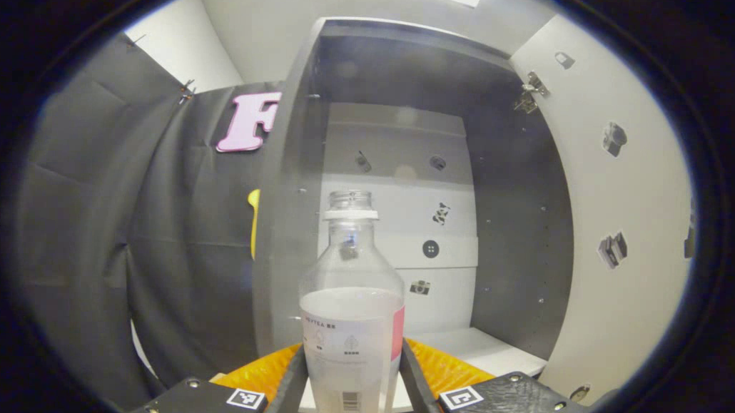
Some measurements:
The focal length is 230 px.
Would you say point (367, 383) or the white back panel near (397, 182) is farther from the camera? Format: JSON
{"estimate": "white back panel near (397, 182)"}
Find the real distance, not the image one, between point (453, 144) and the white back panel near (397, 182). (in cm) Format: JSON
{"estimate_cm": 21.3}
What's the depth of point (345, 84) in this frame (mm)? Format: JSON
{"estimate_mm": 463}
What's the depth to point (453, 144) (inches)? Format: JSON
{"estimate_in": 22.3}
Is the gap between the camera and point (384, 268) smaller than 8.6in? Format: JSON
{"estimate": true}
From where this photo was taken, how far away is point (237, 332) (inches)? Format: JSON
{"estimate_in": 20.1}
